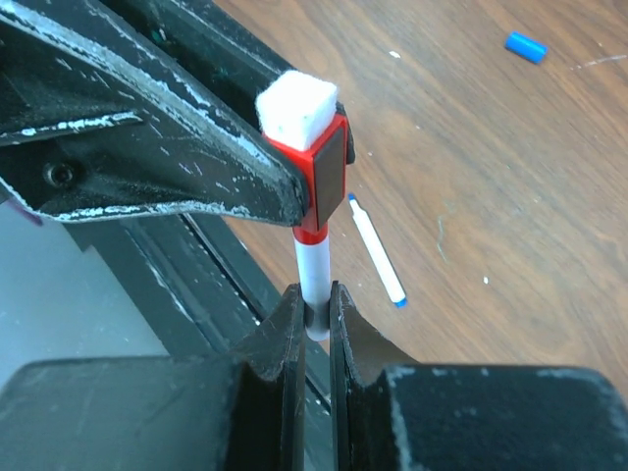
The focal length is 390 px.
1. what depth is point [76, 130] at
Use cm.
7.9 cm
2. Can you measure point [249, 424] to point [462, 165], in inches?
12.9 in
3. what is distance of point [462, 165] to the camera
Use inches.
13.0 in
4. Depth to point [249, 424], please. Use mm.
42 mm
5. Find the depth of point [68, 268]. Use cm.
45.6 cm
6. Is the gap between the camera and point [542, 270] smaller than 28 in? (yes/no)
yes
